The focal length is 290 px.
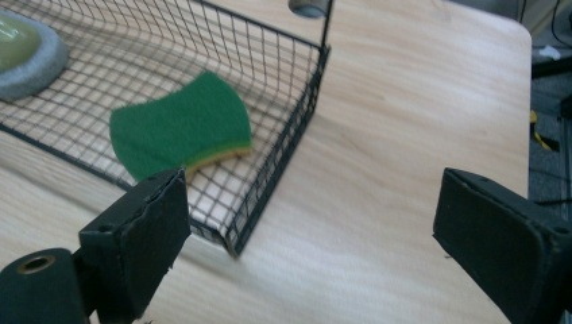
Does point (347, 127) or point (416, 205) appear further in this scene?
point (347, 127)

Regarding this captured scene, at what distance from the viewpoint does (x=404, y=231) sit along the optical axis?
0.721 feet

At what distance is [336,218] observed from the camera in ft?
0.730

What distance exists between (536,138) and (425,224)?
42.57 inches

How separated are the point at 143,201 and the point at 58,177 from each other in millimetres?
210

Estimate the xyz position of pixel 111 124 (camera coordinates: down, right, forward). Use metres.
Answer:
(-0.028, -0.131, 0.220)

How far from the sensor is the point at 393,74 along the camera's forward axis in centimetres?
29.4

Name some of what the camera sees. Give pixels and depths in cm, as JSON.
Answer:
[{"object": "sponge", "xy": [181, 127], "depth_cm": 22.0}]

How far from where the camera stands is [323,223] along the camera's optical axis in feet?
0.721

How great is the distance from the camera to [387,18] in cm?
33.4

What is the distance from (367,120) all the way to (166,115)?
0.171 meters

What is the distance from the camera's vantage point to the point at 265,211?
222mm

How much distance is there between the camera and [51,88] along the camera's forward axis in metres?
0.263

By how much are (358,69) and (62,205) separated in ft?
0.923

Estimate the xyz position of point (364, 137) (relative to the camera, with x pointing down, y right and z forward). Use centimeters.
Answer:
(-2.2, 7.0, 25.8)

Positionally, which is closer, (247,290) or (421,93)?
(247,290)

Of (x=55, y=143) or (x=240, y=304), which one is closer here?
(x=240, y=304)

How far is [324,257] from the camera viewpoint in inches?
8.23
